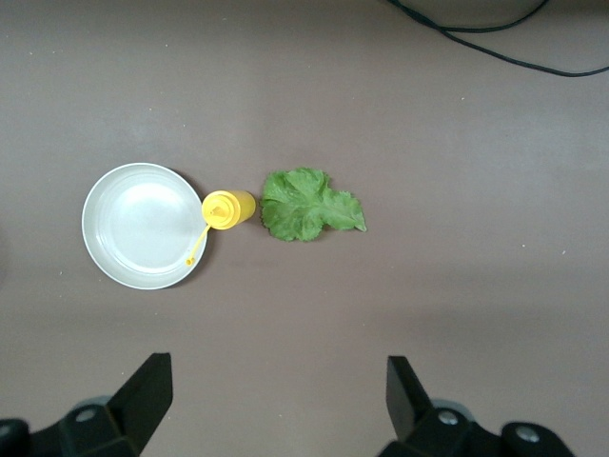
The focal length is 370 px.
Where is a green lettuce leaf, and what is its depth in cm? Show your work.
Position in the image: (299, 204)
Edge pixels: (261, 211), (352, 196)
Apparent size = √((352 − 261)² + (211 − 196)²) = 92 px
Physical size ≈ 14.1 cm
Distance from the camera = focal length × physical size ÷ apparent size = 370 × 14.1 ÷ 92 = 56.7 cm
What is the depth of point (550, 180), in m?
0.561
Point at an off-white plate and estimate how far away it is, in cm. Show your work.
Position in the image: (143, 219)
Edge pixels: (144, 163), (144, 288)
Apparent size = 288 − 163 = 125 px
Physical size ≈ 19.7 cm
Distance from the camera = focal length × physical size ÷ apparent size = 370 × 19.7 ÷ 125 = 58.3 cm
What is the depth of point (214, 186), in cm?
58.2
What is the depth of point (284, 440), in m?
0.627
